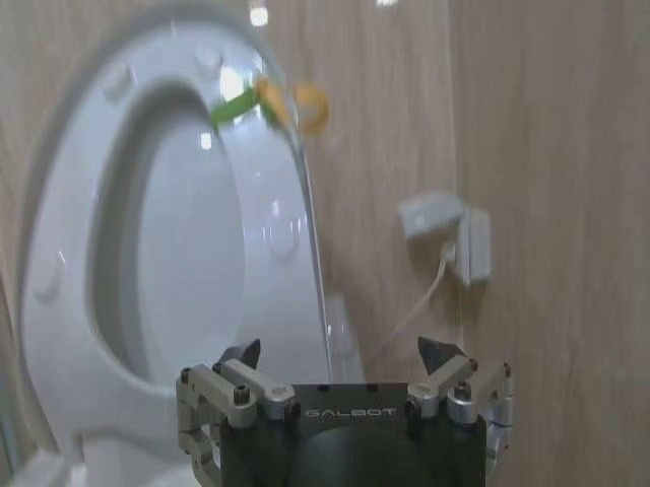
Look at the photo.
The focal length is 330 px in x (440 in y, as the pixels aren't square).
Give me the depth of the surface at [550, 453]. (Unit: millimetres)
~448 millimetres
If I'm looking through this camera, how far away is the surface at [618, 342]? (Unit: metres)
~0.335 metres
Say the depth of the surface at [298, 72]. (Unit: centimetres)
~69.4 centimetres
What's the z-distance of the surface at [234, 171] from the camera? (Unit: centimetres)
~39.2 centimetres
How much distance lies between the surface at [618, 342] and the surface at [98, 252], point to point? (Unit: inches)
~23.6 inches
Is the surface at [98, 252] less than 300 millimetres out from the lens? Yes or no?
No
